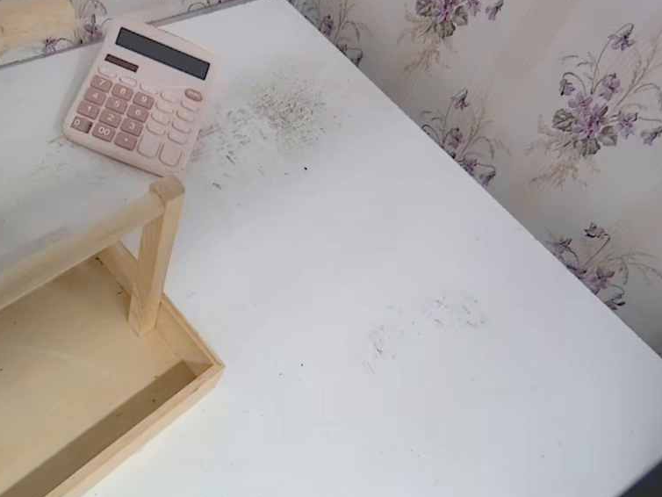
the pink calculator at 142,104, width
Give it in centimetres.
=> Roughly 12.1 centimeters.
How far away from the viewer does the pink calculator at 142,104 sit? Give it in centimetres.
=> Roughly 57.7 centimeters.
